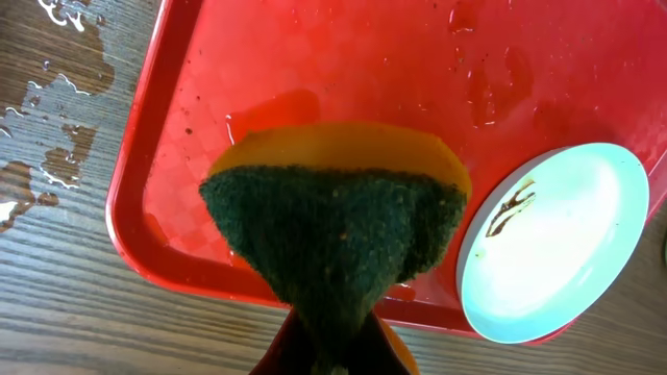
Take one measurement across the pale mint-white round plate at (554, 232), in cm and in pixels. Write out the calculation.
Physical span ≈ 18.1 cm
Edge pixels: (469, 321), (634, 156)
Span in pixels = √((634 - 469)² + (321 - 156)²) = 233 px
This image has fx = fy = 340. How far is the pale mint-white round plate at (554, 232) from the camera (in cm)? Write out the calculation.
Distance = focal length · physical span / span in pixels = 340 · 18.1 / 233 = 26.4 cm
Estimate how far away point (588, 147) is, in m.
0.25
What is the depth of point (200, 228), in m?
0.20
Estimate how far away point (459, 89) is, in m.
0.21
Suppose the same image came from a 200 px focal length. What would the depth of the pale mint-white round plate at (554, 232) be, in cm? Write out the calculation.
Distance = focal length · physical span / span in pixels = 200 · 18.1 / 233 = 15.5 cm
